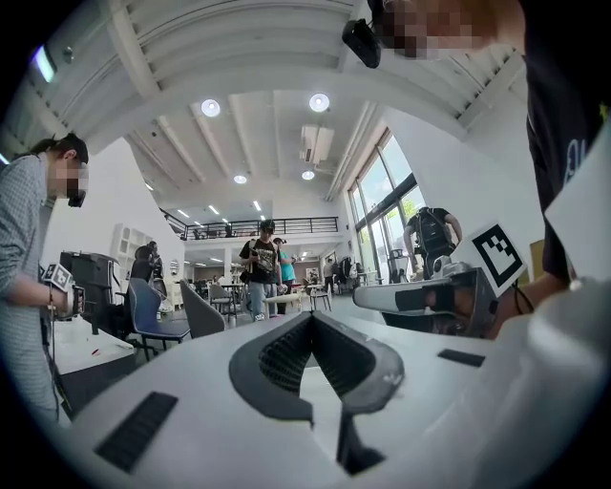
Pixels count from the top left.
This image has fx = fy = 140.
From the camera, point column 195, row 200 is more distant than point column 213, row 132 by 1.83 m.
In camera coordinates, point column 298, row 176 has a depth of 6.60 m.
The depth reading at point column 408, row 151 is 2.32 m.
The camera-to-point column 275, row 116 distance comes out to 3.69 m.
